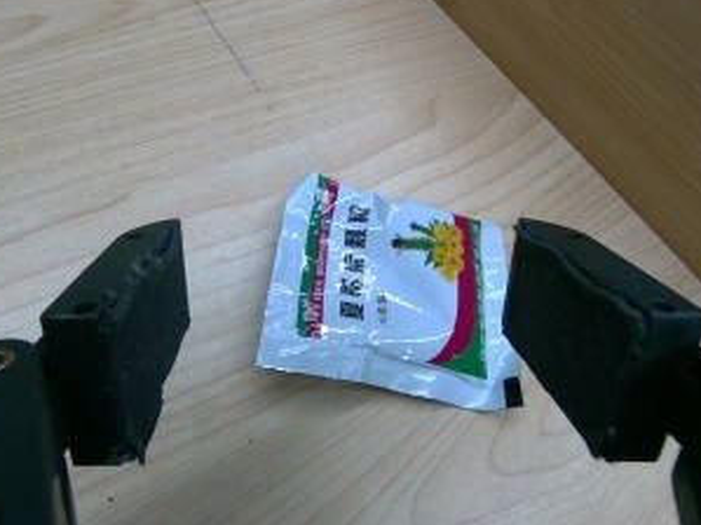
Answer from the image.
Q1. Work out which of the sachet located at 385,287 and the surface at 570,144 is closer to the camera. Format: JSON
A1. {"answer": "sachet located at 385,287"}

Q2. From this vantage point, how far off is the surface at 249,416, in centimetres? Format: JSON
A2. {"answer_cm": 14.0}

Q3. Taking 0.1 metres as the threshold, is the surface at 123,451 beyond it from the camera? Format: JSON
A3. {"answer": false}

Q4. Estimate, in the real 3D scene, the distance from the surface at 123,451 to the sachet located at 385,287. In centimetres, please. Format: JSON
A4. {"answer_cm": 9.8}

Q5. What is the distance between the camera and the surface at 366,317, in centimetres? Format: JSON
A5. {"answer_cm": 15.1}

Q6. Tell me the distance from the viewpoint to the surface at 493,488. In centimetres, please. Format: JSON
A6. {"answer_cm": 14.7}

